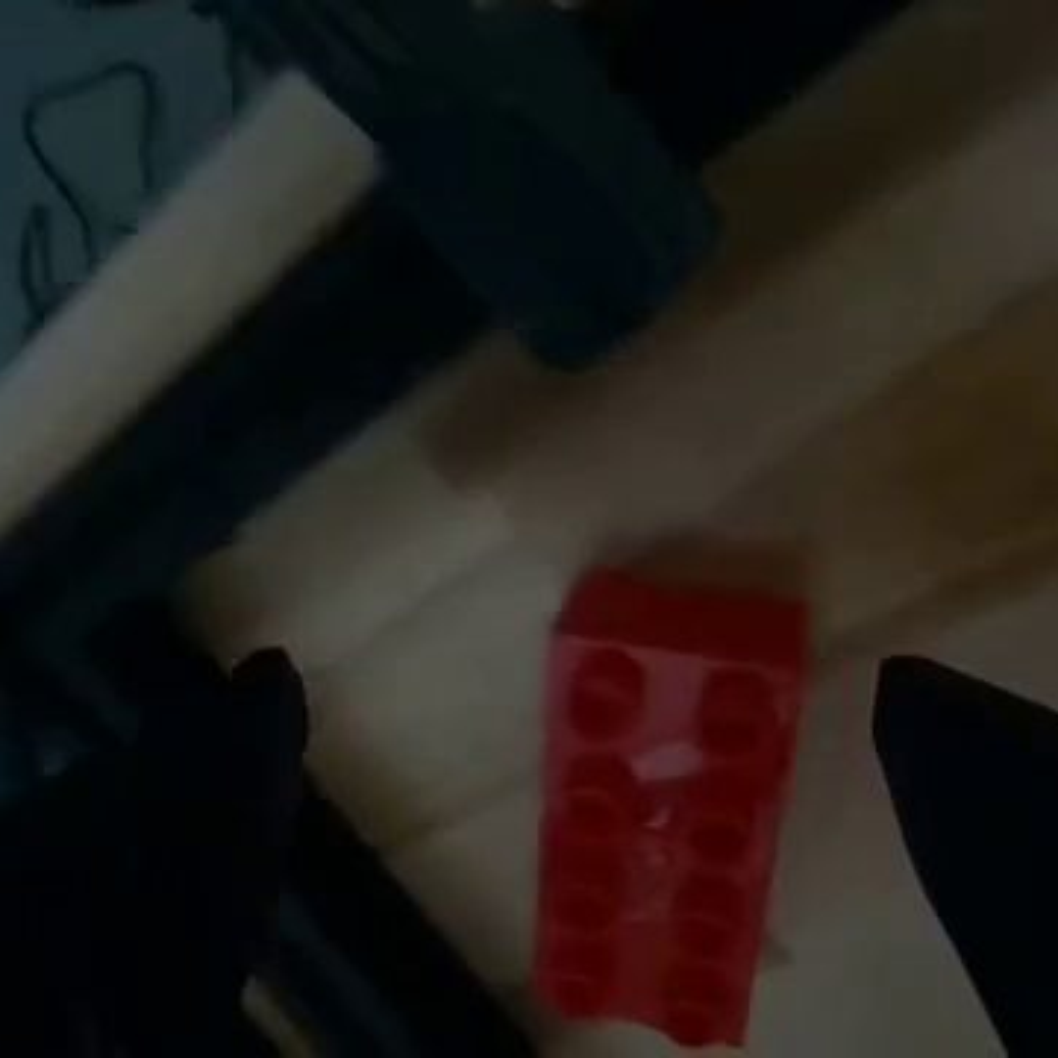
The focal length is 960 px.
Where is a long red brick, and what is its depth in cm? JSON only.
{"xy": [662, 809], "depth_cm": 12.1}
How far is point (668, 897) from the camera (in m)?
0.125
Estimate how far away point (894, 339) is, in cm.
11.0
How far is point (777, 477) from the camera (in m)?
0.120
